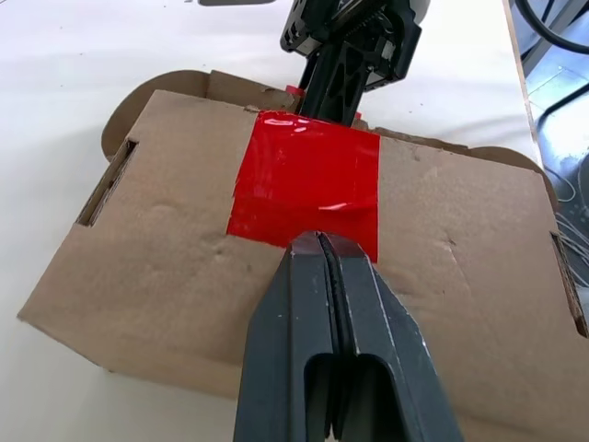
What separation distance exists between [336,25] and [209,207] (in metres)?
0.097

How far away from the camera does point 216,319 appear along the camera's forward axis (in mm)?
88

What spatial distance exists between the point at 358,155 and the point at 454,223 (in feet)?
0.123

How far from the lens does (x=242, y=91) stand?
6.09 inches

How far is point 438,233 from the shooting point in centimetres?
11.1

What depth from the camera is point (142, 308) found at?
8.8cm

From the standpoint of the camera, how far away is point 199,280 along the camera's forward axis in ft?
0.308

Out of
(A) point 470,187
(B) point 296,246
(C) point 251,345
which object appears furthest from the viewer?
(A) point 470,187

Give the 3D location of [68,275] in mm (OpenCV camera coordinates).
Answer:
(-56, 13, 89)

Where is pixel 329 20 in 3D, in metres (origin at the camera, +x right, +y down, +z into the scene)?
(0.015, -0.083, 0.149)

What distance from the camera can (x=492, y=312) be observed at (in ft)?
0.325

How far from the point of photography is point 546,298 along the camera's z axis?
10.3 cm

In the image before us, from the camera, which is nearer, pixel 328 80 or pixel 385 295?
pixel 385 295

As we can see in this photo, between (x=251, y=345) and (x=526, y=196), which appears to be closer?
(x=251, y=345)

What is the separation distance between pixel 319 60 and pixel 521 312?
121 millimetres

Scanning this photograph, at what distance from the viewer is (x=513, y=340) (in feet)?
0.314

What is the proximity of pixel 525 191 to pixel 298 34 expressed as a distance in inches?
4.43

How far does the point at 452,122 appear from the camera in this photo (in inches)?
9.83

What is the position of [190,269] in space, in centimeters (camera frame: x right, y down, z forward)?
(-2.7, 1.2, 9.5)

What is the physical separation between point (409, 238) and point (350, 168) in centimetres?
2.9

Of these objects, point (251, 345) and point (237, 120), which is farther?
point (237, 120)

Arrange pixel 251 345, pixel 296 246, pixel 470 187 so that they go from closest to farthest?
pixel 251 345 → pixel 296 246 → pixel 470 187

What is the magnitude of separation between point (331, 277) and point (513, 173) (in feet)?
0.309
